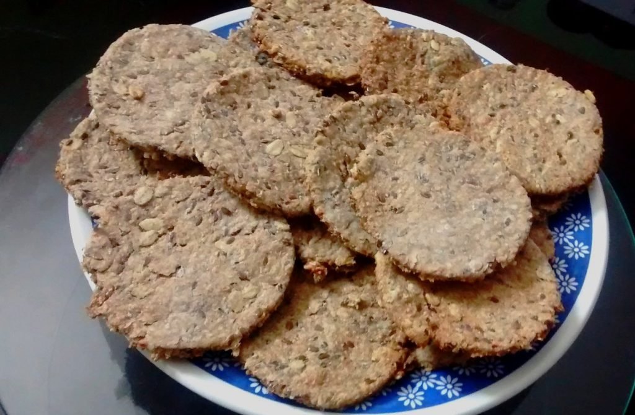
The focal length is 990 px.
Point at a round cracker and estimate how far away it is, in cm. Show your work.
Position in the image: (186, 266)
Opposite edges: (83, 262), (291, 268)
Span in the image = sqrt((291 - 83)**2 + (268 - 262)**2) = 208 px
True span ~ 7.8 cm
Depth = focal length * true span / span in the image = 990 * 7.8 / 208 = 37.1 cm
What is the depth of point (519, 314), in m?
0.364
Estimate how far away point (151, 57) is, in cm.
41.1
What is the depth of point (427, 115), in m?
0.403
